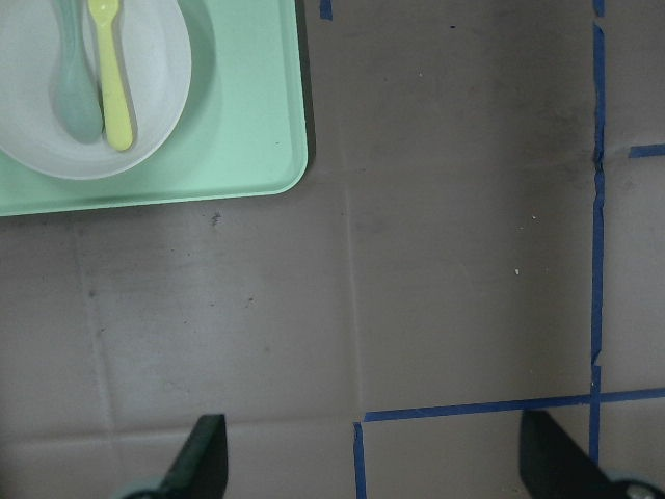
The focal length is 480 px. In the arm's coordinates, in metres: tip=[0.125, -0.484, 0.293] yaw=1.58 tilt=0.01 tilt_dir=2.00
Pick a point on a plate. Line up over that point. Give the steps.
Plate: at (151, 28)
Spot straight below the gripper: (346, 281)
Gap right in the picture ≈ -0.163 m
Gap up in the picture ≈ 0.227 m
Picture right, in the arm's axes = (cos(yaw), sin(yaw)) = (cos(1.58), sin(1.58)) = (-0.009, 1.000)
Picture up, in the arm's axes = (-sin(yaw), cos(yaw)) = (-1.000, -0.009)
Move = gap right × picture right + gap up × picture up = -0.163 × (-0.009, 1.000) + 0.227 × (-1.000, -0.009) = (-0.226, -0.165) m
New position = tip + move = (0.125, -0.484) + (-0.226, -0.165) = (-0.101, -0.649) m
Length of the move = √((-0.226)² + (-0.165)²) = 0.280 m
Already lined up (within 0.02 m)? 0.280 ≥ 0.02, so no
